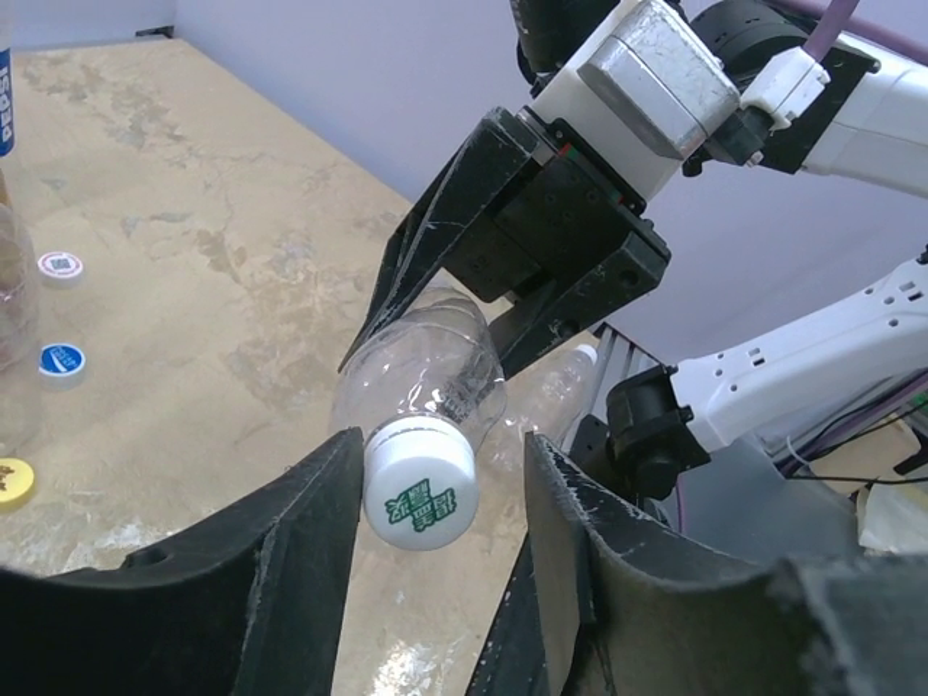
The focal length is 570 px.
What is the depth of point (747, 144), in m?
0.172
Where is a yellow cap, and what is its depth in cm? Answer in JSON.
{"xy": [18, 477], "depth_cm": 33.0}
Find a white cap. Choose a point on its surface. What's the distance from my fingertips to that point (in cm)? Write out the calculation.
Where the fingertips would meet: at (441, 446), depth: about 14.8 cm
White cap: at (421, 477), depth: about 13.9 cm
Ahead = object depth - fingertip depth = 13.9 - 14.8 = -0.9 cm
Right of the fingertips: about -0.5 cm
Down from the fingertips: about 0.6 cm
Straight-line distance = sqrt(ahead^2 + right^2 + down^2) = sqrt((-0.9)^2 + (-0.5)^2 + 0.6^2) = 1.2 cm
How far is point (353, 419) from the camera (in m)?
0.177
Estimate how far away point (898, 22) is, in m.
0.498
